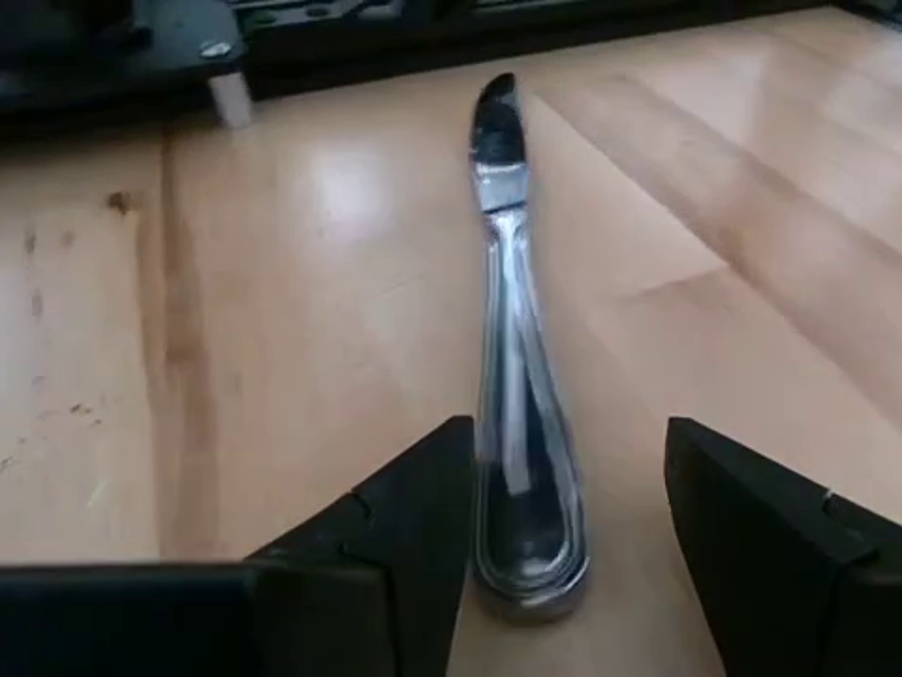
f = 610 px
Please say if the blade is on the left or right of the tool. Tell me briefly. Left for the blade.
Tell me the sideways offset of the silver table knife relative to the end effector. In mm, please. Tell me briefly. Roughly 8 mm left.
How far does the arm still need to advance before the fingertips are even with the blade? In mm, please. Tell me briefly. 105 mm along the approach axis.
